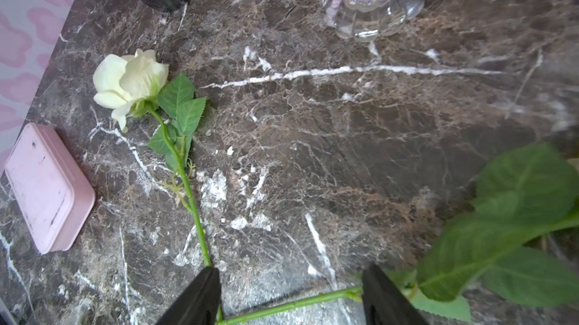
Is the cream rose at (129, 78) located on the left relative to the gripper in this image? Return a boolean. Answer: True
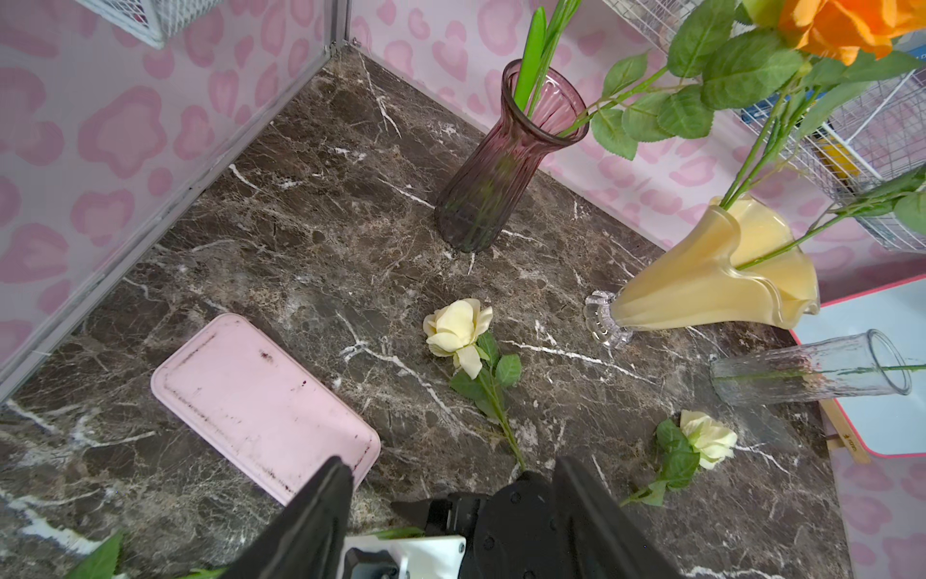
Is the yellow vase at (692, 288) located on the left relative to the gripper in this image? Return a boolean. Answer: False
